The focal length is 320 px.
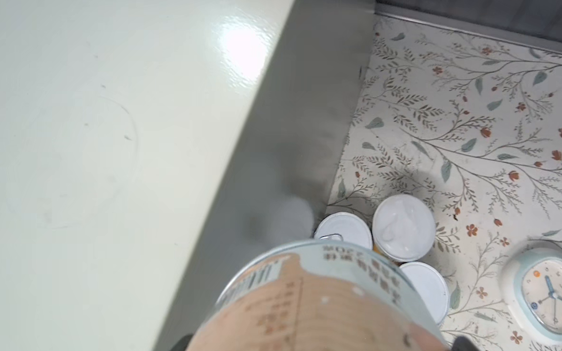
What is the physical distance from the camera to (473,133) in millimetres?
470

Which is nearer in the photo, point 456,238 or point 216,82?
point 216,82

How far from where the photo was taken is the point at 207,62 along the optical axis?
16.2 centimetres

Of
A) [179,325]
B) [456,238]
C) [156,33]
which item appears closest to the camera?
[179,325]

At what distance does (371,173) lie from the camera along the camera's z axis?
485 mm

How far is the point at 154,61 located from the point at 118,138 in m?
0.040

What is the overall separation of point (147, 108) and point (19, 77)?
7.4 centimetres

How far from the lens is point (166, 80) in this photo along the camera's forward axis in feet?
0.538

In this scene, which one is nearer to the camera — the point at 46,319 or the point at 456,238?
the point at 46,319

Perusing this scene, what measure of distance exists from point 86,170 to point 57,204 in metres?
0.017

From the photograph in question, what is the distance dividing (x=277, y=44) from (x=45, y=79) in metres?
0.118

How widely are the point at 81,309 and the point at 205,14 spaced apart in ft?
0.449

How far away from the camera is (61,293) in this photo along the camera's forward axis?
14.1cm

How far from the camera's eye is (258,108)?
15.4cm

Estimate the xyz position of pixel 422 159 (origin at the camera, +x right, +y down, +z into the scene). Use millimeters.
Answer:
(223, -24, 475)

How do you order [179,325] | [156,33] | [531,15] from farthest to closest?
1. [531,15]
2. [156,33]
3. [179,325]

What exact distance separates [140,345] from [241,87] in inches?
4.16

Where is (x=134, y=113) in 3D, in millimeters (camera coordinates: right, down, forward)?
(-67, -27, 162)

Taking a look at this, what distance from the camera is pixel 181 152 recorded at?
15.0cm

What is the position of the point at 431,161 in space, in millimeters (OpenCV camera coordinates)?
(235, -20, 470)

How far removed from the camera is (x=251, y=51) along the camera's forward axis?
0.160m

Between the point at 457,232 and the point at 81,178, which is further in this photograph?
the point at 457,232

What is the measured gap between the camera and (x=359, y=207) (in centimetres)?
47.3
